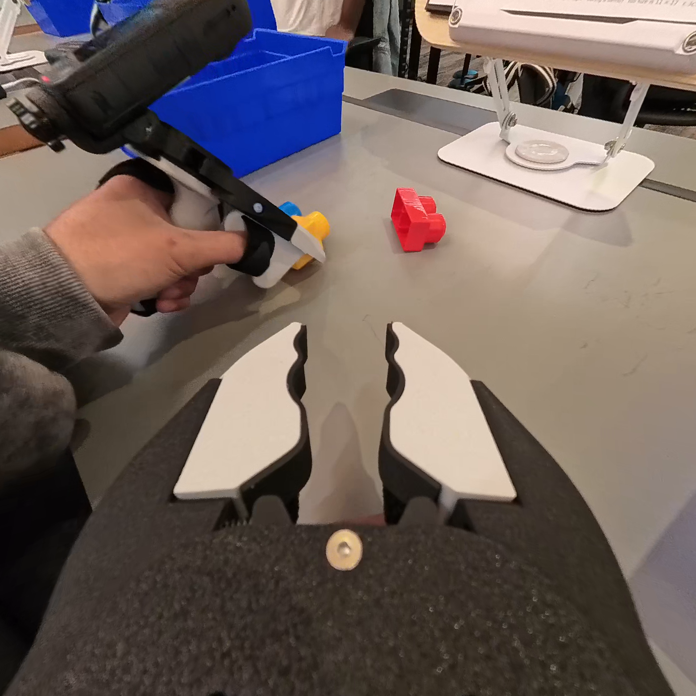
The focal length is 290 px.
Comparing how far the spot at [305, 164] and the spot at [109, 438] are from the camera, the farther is the spot at [305, 164].
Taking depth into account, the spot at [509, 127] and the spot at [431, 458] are 53cm apart.
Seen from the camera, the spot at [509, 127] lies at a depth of 42cm.
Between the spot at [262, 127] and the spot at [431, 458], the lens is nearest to the spot at [431, 458].
